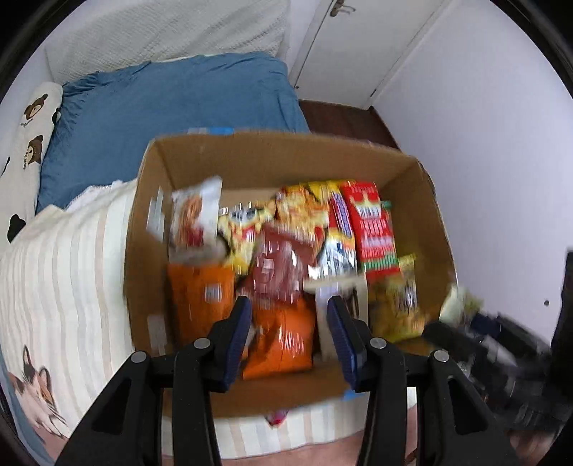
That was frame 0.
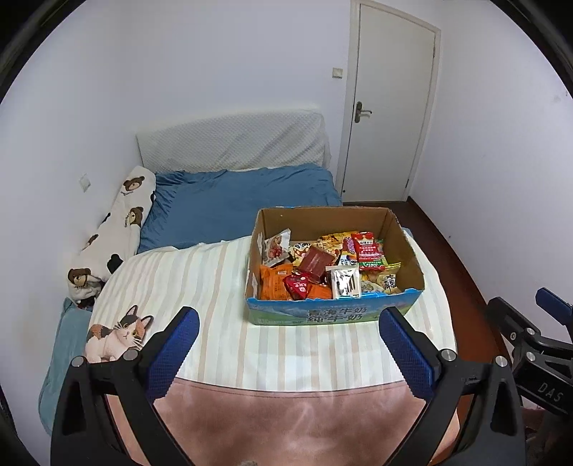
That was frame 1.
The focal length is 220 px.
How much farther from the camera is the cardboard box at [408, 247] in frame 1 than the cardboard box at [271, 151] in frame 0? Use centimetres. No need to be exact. 20
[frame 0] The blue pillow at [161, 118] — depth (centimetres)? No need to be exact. 64
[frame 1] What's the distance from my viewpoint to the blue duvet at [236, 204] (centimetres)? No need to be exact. 122
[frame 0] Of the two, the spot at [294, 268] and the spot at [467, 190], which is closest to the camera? spot at [294, 268]
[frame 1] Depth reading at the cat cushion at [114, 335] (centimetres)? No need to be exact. 35
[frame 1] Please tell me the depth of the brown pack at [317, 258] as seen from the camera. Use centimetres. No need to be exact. 46
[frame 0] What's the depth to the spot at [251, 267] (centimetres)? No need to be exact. 21
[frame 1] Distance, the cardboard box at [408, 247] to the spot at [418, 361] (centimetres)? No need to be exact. 39
